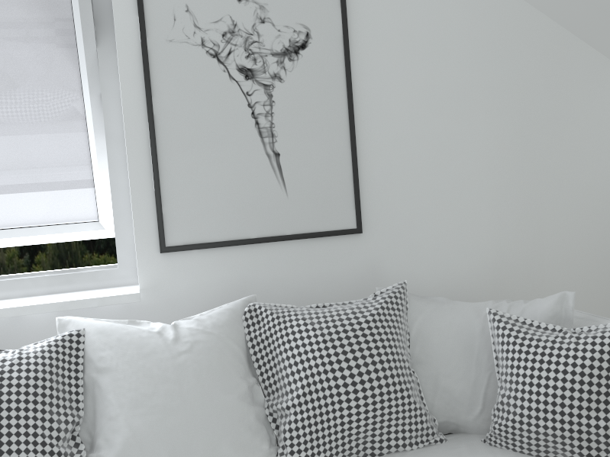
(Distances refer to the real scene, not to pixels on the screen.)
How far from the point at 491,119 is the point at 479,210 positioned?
0.35 metres

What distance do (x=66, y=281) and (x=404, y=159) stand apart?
128 cm

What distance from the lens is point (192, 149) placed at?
230 centimetres

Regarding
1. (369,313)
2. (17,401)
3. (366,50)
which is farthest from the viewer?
(366,50)

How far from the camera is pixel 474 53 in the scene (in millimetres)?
2559

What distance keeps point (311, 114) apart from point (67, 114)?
2.90ft

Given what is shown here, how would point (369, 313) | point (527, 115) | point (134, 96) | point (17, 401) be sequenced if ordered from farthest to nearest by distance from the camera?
point (527, 115)
point (134, 96)
point (369, 313)
point (17, 401)

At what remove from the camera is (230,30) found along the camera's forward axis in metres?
2.32

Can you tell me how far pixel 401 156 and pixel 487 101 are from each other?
42 centimetres

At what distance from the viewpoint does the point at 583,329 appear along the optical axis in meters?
1.83

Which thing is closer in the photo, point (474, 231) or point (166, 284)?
point (166, 284)

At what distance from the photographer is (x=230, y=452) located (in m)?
1.77

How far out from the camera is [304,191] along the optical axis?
2.41 m

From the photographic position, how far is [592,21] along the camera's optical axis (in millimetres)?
2514

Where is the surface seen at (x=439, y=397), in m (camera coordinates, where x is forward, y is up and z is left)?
(2.02, -0.51, -0.40)

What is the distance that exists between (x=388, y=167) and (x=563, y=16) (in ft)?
2.98

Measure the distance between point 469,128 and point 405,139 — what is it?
27 centimetres

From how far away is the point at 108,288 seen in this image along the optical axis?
2.38 meters

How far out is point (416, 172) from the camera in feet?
8.28

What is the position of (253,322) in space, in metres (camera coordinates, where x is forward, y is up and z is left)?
(2.01, -0.28, 0.15)

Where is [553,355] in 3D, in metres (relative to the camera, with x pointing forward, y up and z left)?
(1.78, -0.34, -0.66)

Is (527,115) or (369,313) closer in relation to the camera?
(369,313)

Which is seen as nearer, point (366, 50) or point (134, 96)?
point (134, 96)
